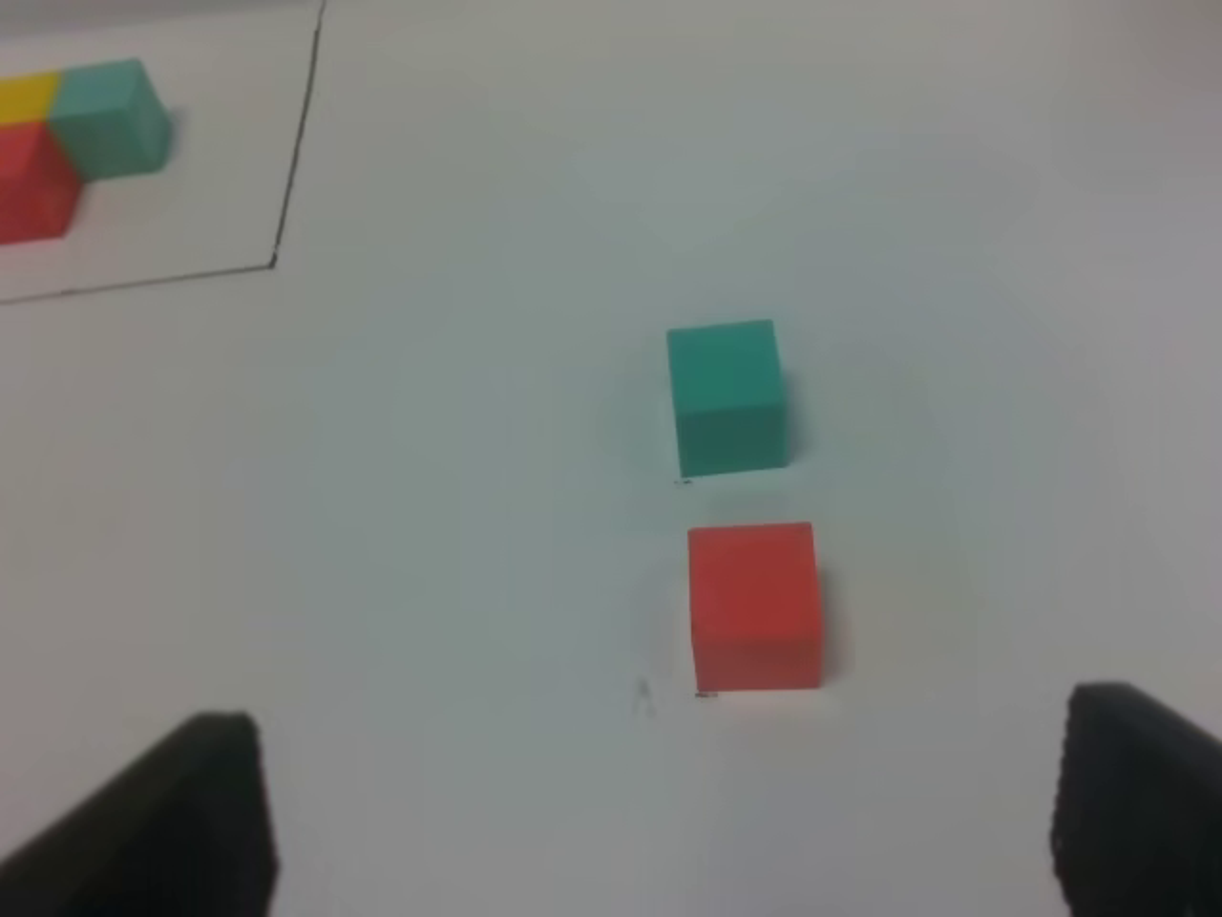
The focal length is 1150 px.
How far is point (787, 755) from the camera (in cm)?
34.8
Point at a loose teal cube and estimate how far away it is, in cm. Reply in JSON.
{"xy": [726, 396], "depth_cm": 39.4}
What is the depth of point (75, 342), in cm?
50.6
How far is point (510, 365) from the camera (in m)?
0.466
